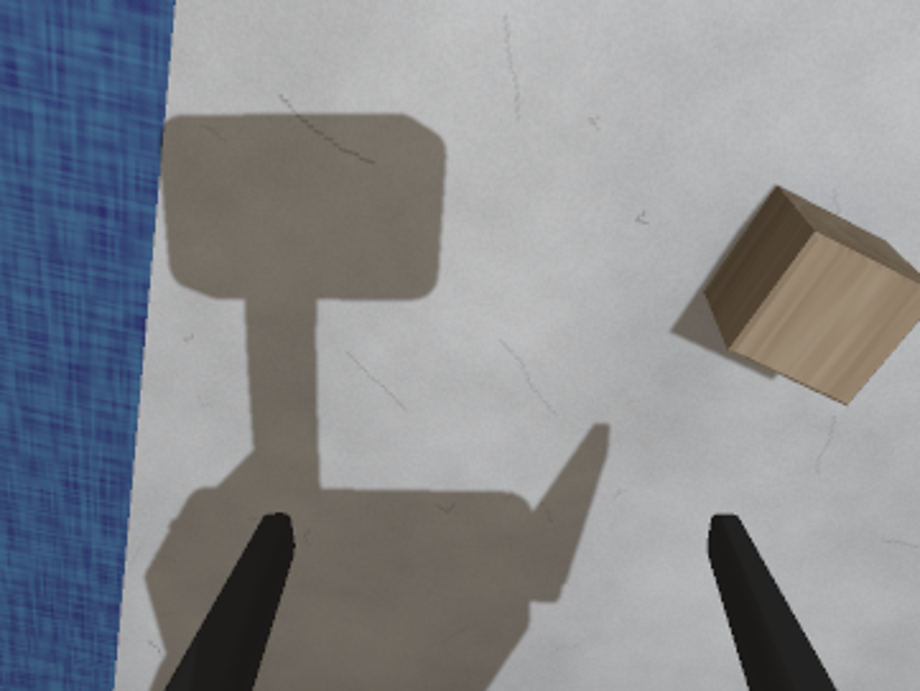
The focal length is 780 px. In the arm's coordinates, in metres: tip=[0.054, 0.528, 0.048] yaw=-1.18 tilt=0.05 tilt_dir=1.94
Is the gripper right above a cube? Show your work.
Cube: pixel (816, 297)
Where the gripper would land: (513, 348)
Gap right in the image ≈ 0.057 m
Gap up in the image ≈ 0.029 m
Image right, in the arm's axes = (cos(yaw), sin(yaw)) = (cos(-1.18), sin(-1.18)) = (0.381, -0.925)
Image up, in the arm's axes = (-sin(yaw), cos(yaw)) = (0.925, 0.381)
Move = gap right × image right + gap up × image up = 0.057 × (0.381, -0.925) + 0.029 × (0.925, 0.381) = (0.049, -0.042) m
Target = tip + move = (0.054, 0.528) + (0.049, -0.042) = (0.103, 0.486) m
Distance to move = √(0.049² + (-0.042)²) = 0.065 m
Lined up (within 0.02 m)? 0.065 ≥ 0.02, so no
